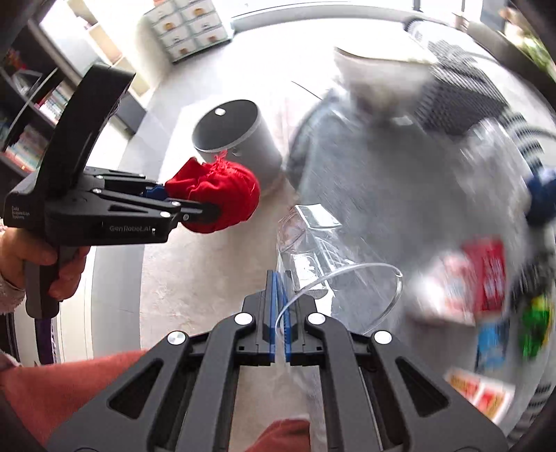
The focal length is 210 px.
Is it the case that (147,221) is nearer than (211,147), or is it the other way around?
(147,221)

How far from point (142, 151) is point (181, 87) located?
668 millimetres

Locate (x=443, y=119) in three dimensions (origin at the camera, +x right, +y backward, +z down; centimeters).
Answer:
(28.8, -25.5, -18.1)

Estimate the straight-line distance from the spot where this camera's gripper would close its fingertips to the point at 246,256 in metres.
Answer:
0.593

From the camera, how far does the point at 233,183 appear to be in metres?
0.195

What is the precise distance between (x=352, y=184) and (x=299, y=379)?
264 millimetres

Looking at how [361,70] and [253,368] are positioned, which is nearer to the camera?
[361,70]

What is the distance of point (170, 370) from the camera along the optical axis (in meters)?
0.050

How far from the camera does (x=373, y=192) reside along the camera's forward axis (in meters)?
0.263

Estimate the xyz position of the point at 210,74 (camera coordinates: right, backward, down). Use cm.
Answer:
(-52.7, -130.4, -116.2)

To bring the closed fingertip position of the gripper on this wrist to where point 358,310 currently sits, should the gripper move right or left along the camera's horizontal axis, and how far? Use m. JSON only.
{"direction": "right", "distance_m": 0.081}

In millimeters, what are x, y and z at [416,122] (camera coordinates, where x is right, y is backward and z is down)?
(243, -285, -177)

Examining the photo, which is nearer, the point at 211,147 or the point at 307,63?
the point at 211,147

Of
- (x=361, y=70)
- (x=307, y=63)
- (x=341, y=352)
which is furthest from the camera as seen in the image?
(x=307, y=63)

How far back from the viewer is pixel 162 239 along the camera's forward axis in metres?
0.133

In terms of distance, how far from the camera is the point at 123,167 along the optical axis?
1124 mm

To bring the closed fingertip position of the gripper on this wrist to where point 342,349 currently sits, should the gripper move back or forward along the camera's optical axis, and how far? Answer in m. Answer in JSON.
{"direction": "back", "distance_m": 0.067}

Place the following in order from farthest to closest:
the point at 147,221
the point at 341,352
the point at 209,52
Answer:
the point at 209,52, the point at 147,221, the point at 341,352

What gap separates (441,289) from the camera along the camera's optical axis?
15.8 centimetres

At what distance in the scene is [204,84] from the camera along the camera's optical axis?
1247 mm

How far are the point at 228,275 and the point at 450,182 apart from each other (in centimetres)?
67.0

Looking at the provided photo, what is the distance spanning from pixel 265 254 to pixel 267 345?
62.7 cm

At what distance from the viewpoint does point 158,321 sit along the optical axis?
693 mm

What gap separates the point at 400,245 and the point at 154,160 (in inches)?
48.81

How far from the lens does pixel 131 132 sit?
1.218 m

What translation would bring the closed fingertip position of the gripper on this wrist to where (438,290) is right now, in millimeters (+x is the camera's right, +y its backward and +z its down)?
(155, -29, 29)

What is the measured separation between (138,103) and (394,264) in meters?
1.854
